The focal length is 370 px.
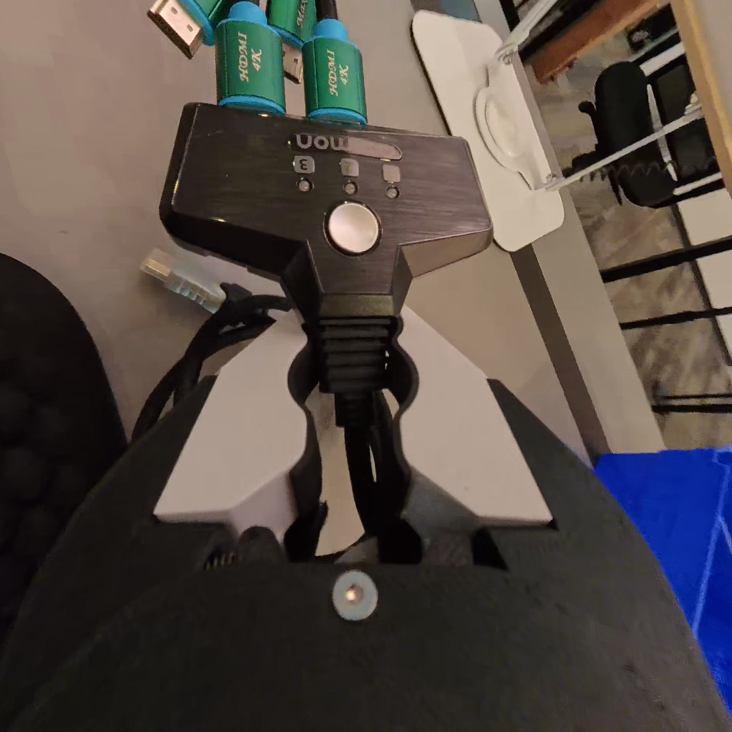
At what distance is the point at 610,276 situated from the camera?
1.73 metres

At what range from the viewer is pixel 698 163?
1484 mm

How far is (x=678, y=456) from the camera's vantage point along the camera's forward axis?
13.77 inches

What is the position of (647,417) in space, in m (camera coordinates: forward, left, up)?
(0.507, -0.367, -0.062)

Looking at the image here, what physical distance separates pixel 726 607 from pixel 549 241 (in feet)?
1.31

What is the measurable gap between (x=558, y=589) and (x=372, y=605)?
2.8 centimetres

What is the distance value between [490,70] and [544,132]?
0.12 meters

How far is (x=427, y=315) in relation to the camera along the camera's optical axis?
0.28m

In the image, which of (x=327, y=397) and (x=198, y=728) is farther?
(x=327, y=397)

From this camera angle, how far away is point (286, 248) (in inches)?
3.90

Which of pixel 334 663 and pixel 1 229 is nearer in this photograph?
pixel 334 663

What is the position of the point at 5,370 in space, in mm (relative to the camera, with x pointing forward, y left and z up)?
(122, 122, -1)

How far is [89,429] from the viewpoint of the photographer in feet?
0.44

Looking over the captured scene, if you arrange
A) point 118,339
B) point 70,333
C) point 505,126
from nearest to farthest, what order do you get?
point 70,333 → point 118,339 → point 505,126

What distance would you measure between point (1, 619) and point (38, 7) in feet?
0.79

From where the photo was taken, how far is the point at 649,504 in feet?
1.03

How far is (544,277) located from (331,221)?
35.6 centimetres

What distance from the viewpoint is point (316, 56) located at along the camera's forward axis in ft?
0.35

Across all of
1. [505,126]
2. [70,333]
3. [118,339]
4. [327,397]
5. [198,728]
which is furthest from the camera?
[505,126]

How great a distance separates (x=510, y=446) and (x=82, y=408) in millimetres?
144

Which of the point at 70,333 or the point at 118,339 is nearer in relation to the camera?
the point at 70,333

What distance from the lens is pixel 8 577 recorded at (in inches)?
4.70

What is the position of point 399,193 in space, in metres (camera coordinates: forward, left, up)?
(0.107, -0.010, 0.052)
